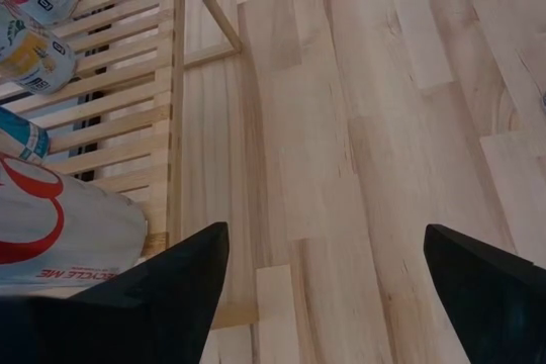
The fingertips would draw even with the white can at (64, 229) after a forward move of 2.0 in.
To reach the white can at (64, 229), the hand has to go left.
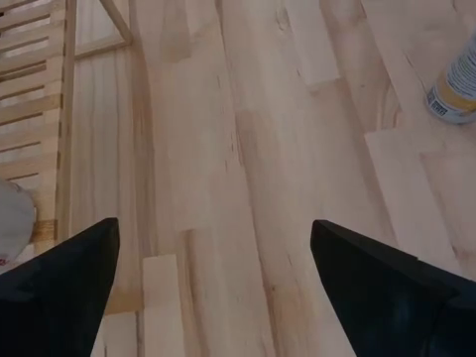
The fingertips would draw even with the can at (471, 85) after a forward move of 8.2 in.
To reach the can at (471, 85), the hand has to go right.
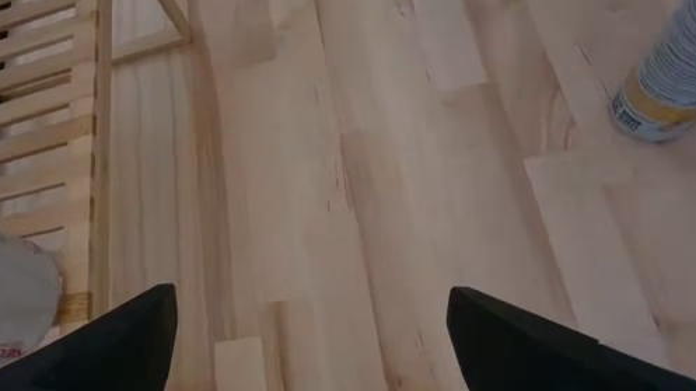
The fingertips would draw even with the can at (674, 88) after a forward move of 8.2 in.
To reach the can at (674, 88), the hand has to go right.
